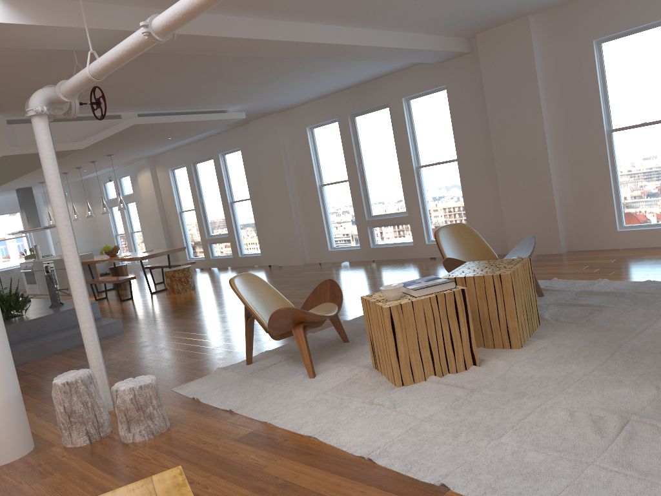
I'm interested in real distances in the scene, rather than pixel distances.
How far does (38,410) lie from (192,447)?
1929mm

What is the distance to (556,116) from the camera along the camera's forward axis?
22.0 ft

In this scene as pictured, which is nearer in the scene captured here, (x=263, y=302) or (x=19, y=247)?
(x=263, y=302)

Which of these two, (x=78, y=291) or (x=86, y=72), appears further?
(x=78, y=291)

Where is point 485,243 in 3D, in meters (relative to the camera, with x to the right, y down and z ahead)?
(1.44, -0.04, 5.33)

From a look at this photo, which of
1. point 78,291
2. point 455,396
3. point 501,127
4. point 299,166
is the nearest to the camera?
point 455,396

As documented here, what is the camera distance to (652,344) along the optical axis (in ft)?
11.3

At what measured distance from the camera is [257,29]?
192 inches

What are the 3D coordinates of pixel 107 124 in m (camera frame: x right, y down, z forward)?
(-2.83, -1.56, 7.27)

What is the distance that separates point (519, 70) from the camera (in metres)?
6.79

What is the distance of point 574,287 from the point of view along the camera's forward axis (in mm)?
5156

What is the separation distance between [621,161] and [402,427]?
487cm

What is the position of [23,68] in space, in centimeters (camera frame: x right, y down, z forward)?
(-255, -149, 475)

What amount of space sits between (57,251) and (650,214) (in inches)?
566

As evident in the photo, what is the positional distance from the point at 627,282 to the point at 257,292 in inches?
126

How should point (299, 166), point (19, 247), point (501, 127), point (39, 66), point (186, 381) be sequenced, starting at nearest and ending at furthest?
point (186, 381), point (39, 66), point (501, 127), point (299, 166), point (19, 247)

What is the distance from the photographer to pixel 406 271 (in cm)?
759

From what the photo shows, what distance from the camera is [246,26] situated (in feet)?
15.7

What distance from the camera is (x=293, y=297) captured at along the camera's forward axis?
7235 millimetres

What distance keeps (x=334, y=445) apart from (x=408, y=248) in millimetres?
5953

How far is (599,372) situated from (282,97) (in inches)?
254

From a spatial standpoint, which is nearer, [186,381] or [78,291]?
[78,291]

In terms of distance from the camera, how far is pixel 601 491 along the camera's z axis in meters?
2.12
